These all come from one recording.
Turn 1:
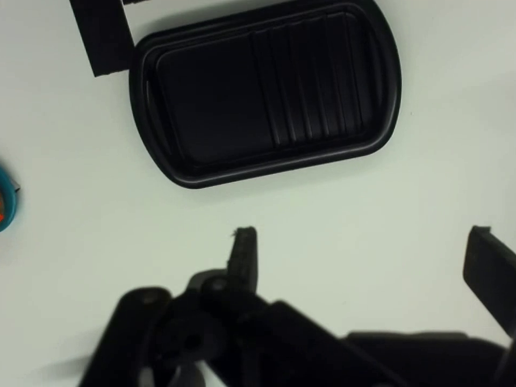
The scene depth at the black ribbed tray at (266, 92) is 40.0 centimeters.
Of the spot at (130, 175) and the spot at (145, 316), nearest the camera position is the spot at (145, 316).
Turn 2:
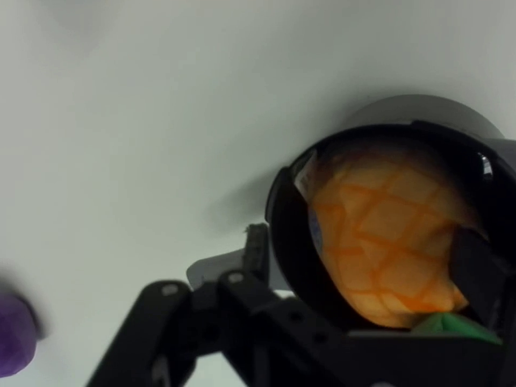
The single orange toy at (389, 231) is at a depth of 16.1 centimeters.
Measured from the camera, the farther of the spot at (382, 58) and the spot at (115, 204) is the spot at (115, 204).
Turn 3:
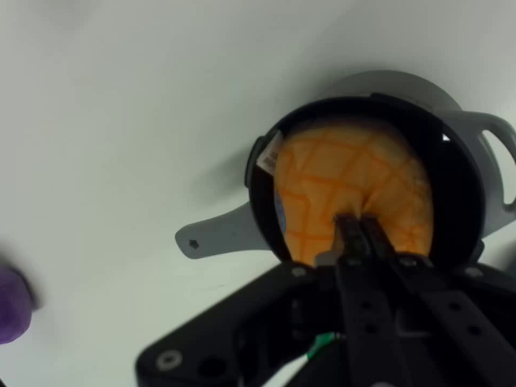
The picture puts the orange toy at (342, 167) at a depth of 16.8 centimeters.
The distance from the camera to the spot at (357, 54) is 24.0 centimeters.
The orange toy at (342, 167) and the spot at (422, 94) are 9.2 centimeters apart.
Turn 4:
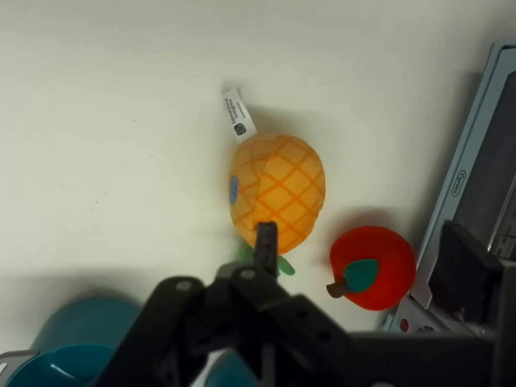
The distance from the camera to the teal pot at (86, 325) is 32.8 centimeters.
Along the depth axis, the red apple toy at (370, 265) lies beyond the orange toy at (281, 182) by 6.3 centimeters.
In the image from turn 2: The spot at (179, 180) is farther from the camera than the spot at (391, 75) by 7.8 centimeters.
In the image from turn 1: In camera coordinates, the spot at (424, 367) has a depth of 8.4 centimeters.
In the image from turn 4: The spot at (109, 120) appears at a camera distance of 33.3 centimeters.
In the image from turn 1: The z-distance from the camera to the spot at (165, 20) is 39.4 centimeters.
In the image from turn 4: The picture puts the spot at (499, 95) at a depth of 33.5 centimeters.
